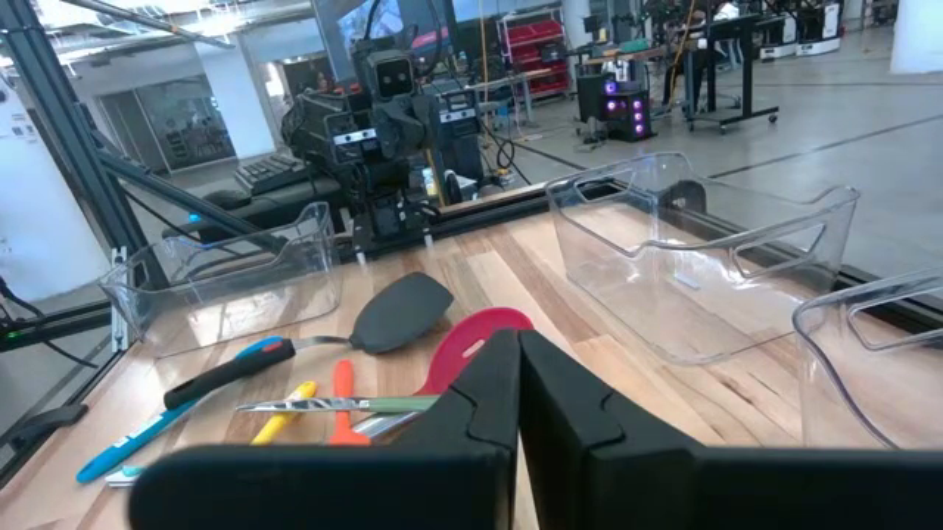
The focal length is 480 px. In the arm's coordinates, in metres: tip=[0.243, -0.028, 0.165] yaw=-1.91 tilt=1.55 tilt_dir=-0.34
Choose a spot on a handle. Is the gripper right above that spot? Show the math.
Handle: at (246, 365)
Spot straight below the gripper: below the picture
Gap right in the picture ~ -0.258 m
Gap up in the picture ~ 0.291 m
Picture right, in the arm's axes = (cos(yaw), sin(yaw)) = (cos(-1.91), sin(-1.91)) = (-0.333, -0.943)
Picture up, in the arm's axes = (-sin(yaw), cos(yaw)) = (0.943, -0.333)
Move = gap right * picture right + gap up * picture up = -0.258 * (-0.333, -0.943) + 0.291 * (0.943, -0.333) = (0.360, 0.146) m
Target = tip + move = (0.243, -0.028) + (0.360, 0.146) = (0.603, 0.118) m
Length of the move = sqrt(0.360**2 + 0.146**2) = 0.388 m
Lined up (within 0.02 m)? 0.388 >= 0.02, so no
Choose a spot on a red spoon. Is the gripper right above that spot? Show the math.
Red spoon: at (492, 318)
Spot straight below the gripper: below the picture
Gap right in the picture ~ -0.019 m
Gap up in the picture ~ 0.264 m
Picture right, in the arm's axes = (cos(yaw), sin(yaw)) = (cos(-1.91), sin(-1.91)) = (-0.333, -0.943)
Picture up, in the arm's axes = (-sin(yaw), cos(yaw)) = (0.943, -0.333)
Move = gap right * picture right + gap up * picture up = -0.019 * (-0.333, -0.943) + 0.264 * (0.943, -0.333) = (0.255, -0.070) m
Target = tip + move = (0.243, -0.028) + (0.255, -0.070) = (0.498, -0.098) m
Length of the move = sqrt(0.255**2 + (-0.070)**2) = 0.264 m
Lined up (within 0.02 m)? 0.264 >= 0.02, so no
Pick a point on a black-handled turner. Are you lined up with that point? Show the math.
Black-handled turner: at (407, 306)
Spot straight below the gripper: below the picture
Gap right in the picture ~ -0.111 m
Gap up in the picture ~ 0.363 m
Picture right, in the arm's axes = (cos(yaw), sin(yaw)) = (cos(-1.91), sin(-1.91)) = (-0.333, -0.943)
Picture up, in the arm's axes = (-sin(yaw), cos(yaw)) = (0.943, -0.333)
Move = gap right * picture right + gap up * picture up = -0.111 * (-0.333, -0.943) + 0.363 * (0.943, -0.333) = (0.379, -0.016) m
Target = tip + move = (0.243, -0.028) + (0.379, -0.016) = (0.622, -0.044) m
Length of the move = sqrt(0.379**2 + (-0.016)**2) = 0.379 m
Lined up (within 0.02 m)? 0.379 >= 0.02, so no
